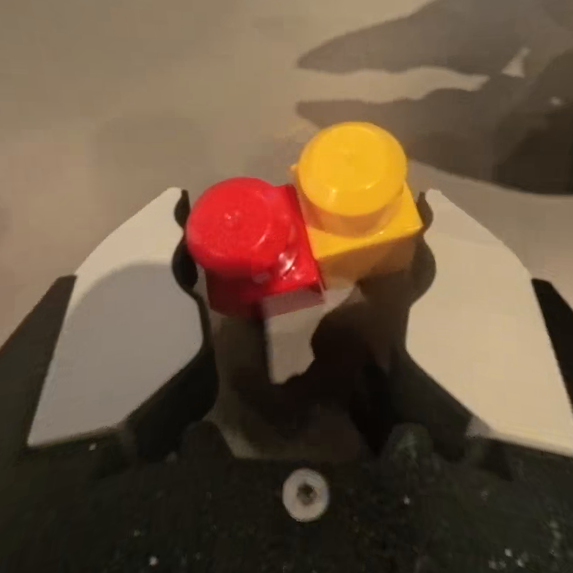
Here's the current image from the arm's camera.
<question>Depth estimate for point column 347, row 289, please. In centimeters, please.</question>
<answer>I'd say 14.7 cm.</answer>
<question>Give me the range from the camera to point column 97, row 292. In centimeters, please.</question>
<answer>It's about 8.7 cm away.</answer>
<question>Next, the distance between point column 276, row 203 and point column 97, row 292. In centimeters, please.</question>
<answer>Around 4.4 cm.</answer>
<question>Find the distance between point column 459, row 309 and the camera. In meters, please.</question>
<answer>Close to 0.082 m.</answer>
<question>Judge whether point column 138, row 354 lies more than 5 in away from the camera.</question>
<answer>No</answer>
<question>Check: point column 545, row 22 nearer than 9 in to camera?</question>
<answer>Yes</answer>
